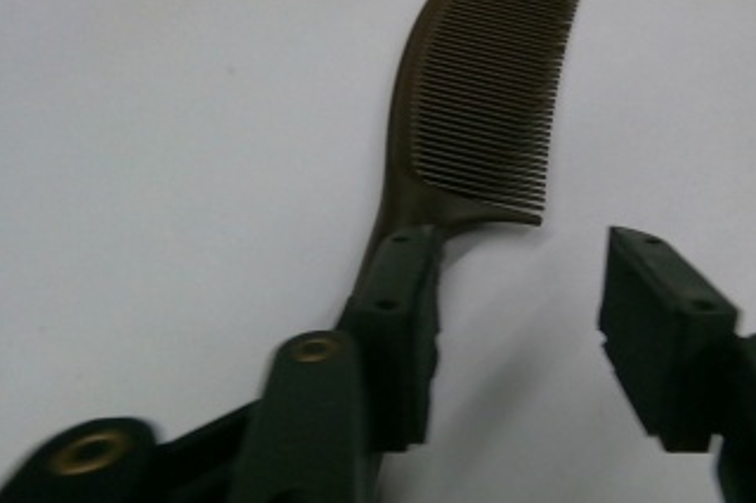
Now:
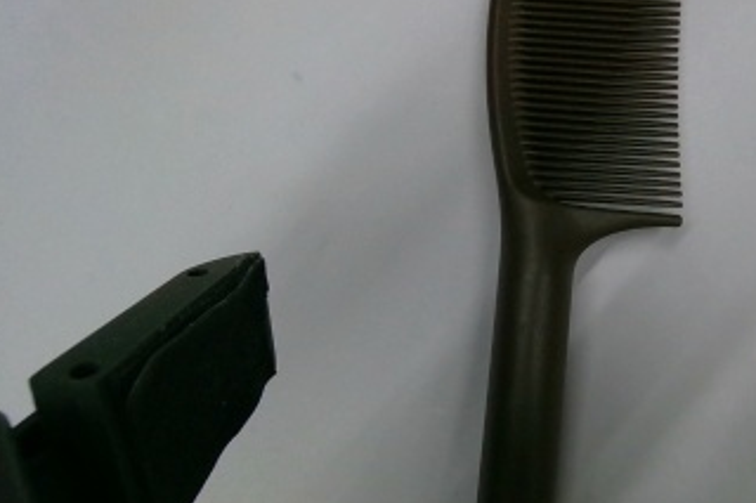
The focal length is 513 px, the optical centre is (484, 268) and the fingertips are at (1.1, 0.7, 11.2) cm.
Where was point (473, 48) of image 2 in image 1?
[392, 61]
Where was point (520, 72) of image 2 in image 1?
[426, 68]
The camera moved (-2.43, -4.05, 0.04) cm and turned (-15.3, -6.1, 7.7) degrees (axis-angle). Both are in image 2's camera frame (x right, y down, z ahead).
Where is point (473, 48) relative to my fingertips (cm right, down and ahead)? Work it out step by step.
Same point in image 1: (392, 61)
Lens distortion: small
Without the rotation = (392, 61) rotated by (15.3, 6.1, -7.7) degrees = (397, -103)
Shift in y = -103 - 48 = -151 px
Pixels from centre = -103 - 268 = -371 px
Depth = (focal length · move down - pixels from centre · move ahead) / shift = (513 · (-4.05) - (-371) · 0.04) / (-151) = (-2077.65 - (-14.84)) / (-151) = -2062.81 / (-151) = 13.7 cm
Right of the camera = (x - centre x) · depth / focal length = (473 - 484) · 13.7 / 513 = -0.3 cm
Down from the camera = (y - centre y) · depth / focal length = (48 - 268) · 13.7 / 513 = -5.9 cm
From the fingertips = (right, down, depth) - fingertips = (-0.3, -5.9, 13.7) - (1.1, 0.7, 11.2) = (-1.4, -6.6, 2.5) cm
Would the fingertips close on that exact spot? no
